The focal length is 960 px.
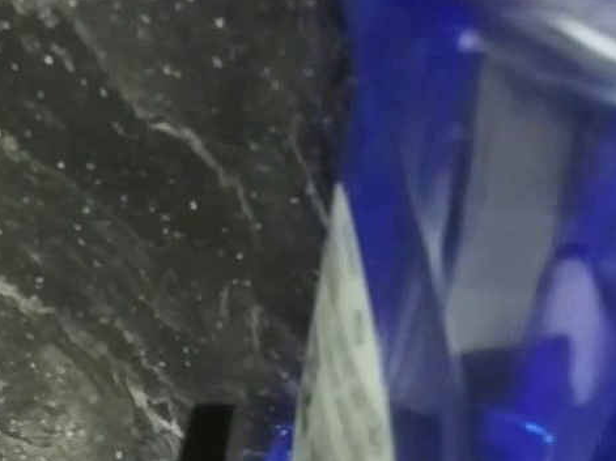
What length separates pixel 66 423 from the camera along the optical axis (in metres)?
0.235

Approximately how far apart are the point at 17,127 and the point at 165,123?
0.029 meters

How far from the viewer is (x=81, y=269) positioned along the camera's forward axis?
0.208m

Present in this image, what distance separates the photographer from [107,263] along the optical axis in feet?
0.681

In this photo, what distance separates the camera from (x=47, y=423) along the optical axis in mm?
235

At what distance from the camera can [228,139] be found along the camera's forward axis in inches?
7.52

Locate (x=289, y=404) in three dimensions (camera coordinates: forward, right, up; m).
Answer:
(0.231, -0.004, -0.042)

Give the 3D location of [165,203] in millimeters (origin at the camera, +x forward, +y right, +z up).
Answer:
(199, -29, 5)

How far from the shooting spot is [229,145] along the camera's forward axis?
192 mm

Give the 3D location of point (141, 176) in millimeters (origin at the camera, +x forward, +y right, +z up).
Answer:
(196, -33, 10)

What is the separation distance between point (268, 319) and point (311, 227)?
0.089 ft

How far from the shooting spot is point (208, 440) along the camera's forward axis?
13.8cm

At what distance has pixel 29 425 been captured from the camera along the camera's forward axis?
0.771 ft

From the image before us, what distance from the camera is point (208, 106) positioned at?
18.7 centimetres

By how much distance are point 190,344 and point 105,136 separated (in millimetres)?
55

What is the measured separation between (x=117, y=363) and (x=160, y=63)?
77 millimetres
